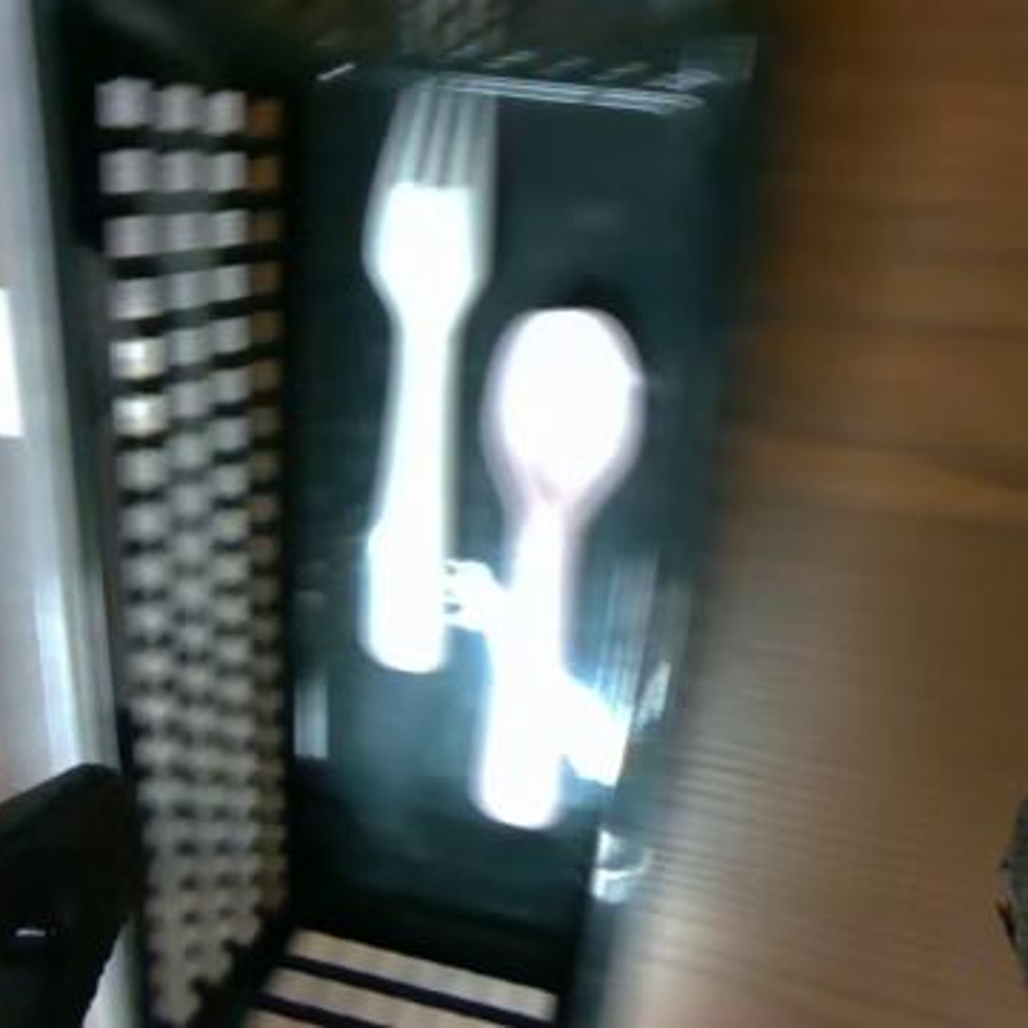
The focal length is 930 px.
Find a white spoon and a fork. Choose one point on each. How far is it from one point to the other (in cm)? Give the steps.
White spoon: pixel (563, 395), depth ≈ 23.8 cm
Fork: pixel (438, 167), depth ≈ 22.8 cm
Difference across the image ≈ 6.3 cm
Depth difference = 23.8 - 22.8 = 1.0 cm
Total distance = sqrt(difference across the image^2 + depth difference^2) = sqrt(6.3^2 + 1.0^2) = 6.4 cm
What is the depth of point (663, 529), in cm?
25.1
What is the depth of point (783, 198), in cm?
21.9
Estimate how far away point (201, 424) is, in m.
0.212
